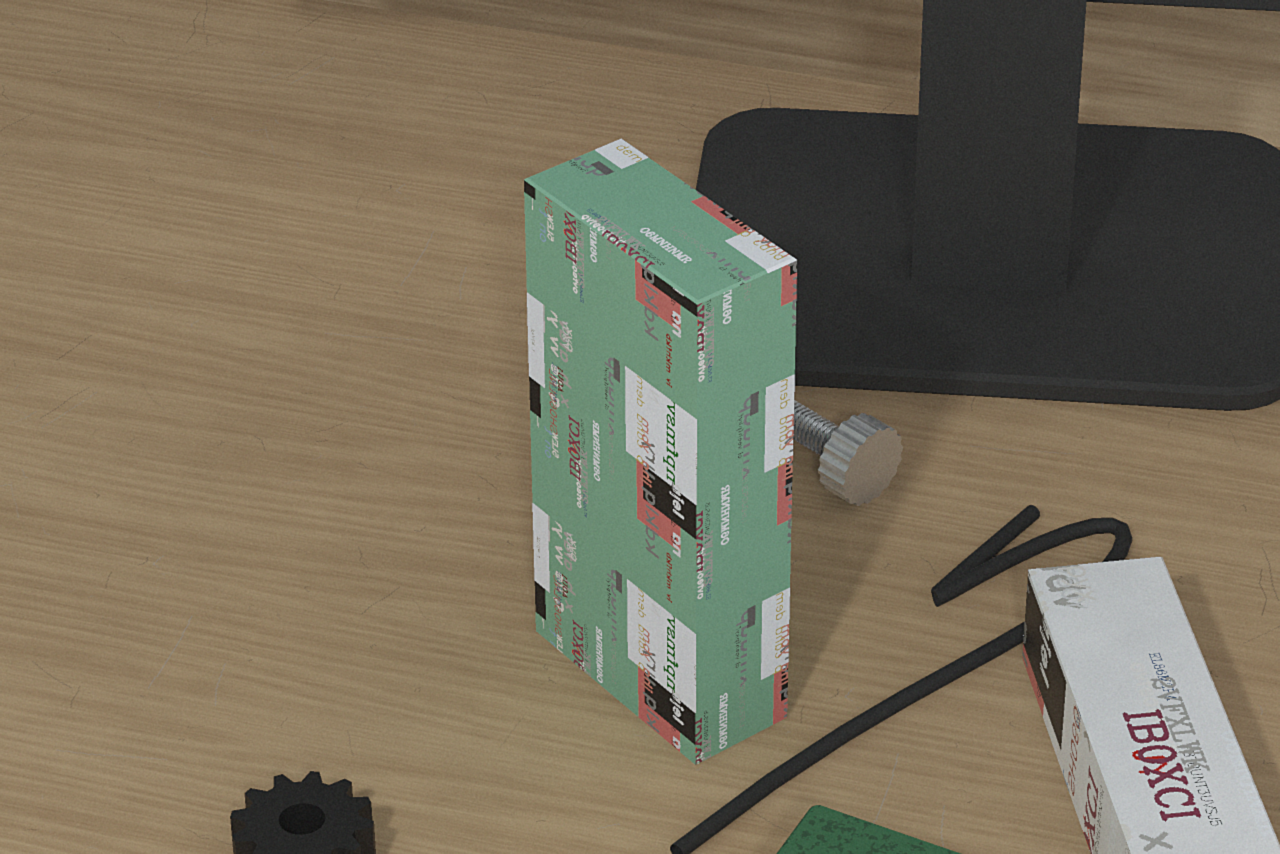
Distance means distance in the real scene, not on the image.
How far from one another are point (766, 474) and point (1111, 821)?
5.63 inches

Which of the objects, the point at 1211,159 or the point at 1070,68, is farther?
the point at 1211,159

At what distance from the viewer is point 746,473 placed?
1165 millimetres

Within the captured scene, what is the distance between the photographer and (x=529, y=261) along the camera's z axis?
1183 millimetres

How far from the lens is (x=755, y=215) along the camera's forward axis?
1.45m

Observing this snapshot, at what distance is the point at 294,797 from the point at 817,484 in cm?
24.3

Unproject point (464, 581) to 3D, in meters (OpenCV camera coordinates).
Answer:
(-0.057, 0.050, 1.292)

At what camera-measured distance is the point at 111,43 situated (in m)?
1.57

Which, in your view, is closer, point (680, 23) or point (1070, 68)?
point (1070, 68)

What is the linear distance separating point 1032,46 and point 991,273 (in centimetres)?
9.4

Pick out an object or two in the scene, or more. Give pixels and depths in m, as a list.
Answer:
- box [661,445]: 1.161 m

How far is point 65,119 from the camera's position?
4.993ft

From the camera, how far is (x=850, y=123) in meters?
1.50

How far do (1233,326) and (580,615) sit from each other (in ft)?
0.94

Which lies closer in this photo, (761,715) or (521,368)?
(761,715)

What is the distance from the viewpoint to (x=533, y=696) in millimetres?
1245

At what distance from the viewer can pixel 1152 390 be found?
1361 millimetres

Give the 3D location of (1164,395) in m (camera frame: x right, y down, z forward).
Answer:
(0.180, -0.011, 1.362)
